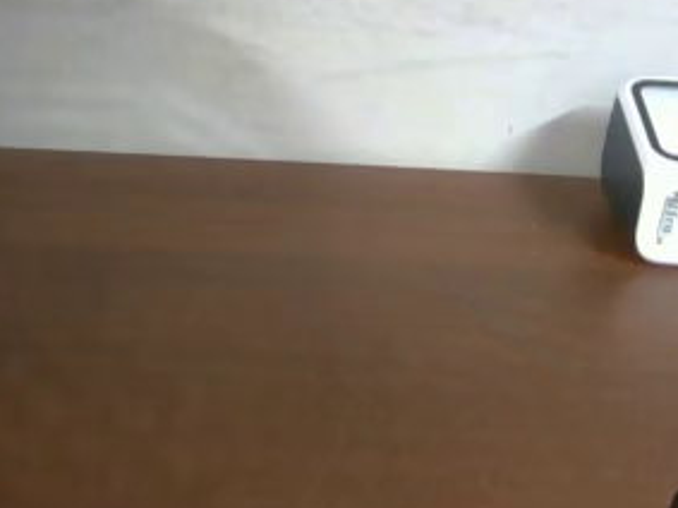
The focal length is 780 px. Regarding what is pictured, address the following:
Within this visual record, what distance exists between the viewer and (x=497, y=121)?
2.043 feet

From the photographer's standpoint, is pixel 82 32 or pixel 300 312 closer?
pixel 300 312

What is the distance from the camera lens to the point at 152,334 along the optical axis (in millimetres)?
419

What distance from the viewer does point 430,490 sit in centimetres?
33.6

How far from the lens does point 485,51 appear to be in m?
0.597

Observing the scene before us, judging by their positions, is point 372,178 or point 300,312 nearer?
point 300,312

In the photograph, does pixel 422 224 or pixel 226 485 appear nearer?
pixel 226 485

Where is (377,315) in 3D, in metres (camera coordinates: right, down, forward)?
(0.021, 0.035, 0.450)

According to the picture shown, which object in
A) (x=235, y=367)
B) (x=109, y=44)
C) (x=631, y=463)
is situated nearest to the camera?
(x=631, y=463)

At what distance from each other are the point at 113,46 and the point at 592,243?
0.385 meters

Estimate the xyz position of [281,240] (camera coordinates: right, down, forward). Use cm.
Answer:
(-3.9, -0.9, 51.8)

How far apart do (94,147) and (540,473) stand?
1.484 feet

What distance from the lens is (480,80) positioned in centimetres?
60.8

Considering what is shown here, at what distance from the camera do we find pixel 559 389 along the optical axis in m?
0.403

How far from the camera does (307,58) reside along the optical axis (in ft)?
1.972

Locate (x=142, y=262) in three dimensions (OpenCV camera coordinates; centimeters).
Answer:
(-12.4, 0.5, 48.4)

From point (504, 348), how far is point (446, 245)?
0.377 feet

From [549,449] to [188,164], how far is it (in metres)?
0.374

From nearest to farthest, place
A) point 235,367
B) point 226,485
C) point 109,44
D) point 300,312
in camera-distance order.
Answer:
point 226,485 < point 235,367 < point 300,312 < point 109,44

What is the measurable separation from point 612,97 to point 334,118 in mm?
214

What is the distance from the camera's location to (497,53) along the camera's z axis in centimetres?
59.7

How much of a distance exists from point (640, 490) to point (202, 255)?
28.4 cm

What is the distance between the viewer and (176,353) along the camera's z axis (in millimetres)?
405
